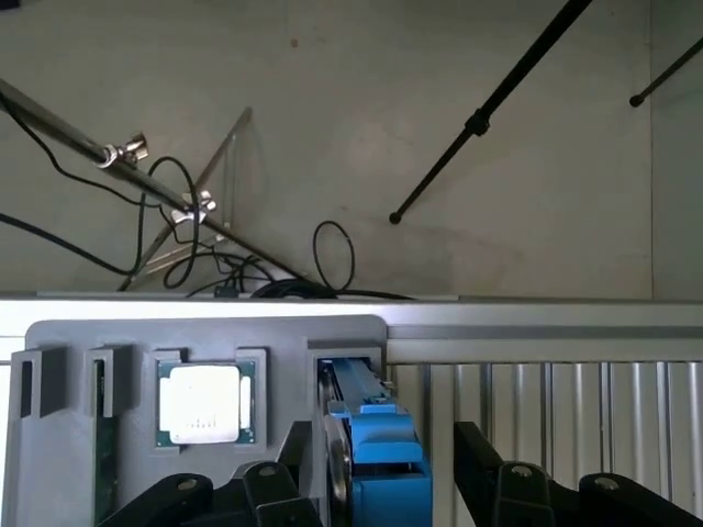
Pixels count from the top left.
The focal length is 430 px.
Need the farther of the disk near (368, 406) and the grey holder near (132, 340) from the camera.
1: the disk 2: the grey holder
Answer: 2
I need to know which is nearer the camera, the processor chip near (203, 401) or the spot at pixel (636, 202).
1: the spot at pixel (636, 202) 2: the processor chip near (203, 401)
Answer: 2
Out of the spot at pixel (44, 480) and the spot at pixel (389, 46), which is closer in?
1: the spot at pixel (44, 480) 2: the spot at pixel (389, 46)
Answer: 1
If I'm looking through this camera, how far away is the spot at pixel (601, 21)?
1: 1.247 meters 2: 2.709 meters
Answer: 1
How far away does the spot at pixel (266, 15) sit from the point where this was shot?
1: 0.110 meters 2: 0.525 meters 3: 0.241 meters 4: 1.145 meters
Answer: 4
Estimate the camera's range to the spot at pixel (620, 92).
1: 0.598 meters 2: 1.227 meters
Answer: 2
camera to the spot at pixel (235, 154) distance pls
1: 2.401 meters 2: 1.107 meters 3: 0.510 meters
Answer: 2
